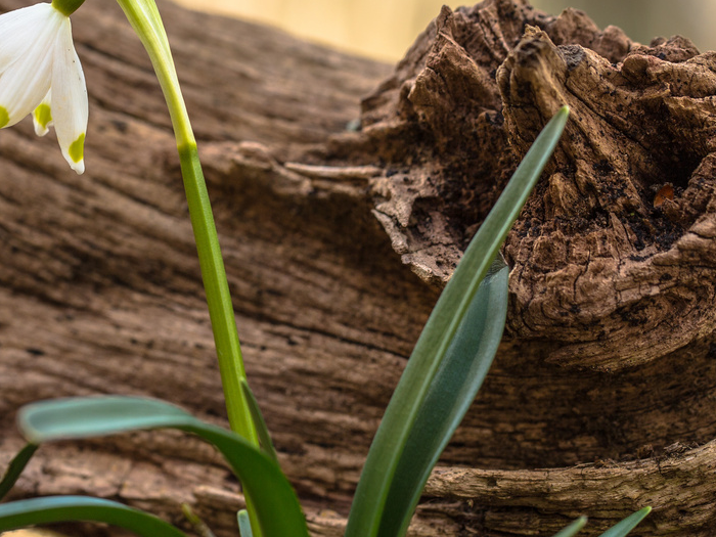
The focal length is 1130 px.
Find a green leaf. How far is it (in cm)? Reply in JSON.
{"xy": [415, 414], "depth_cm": 15.2}
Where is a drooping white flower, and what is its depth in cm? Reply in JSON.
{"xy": [29, 71], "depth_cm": 15.2}
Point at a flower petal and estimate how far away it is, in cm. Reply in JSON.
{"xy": [71, 100], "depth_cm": 15.4}
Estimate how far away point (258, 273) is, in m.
0.225
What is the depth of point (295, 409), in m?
0.212
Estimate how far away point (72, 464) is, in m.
0.209
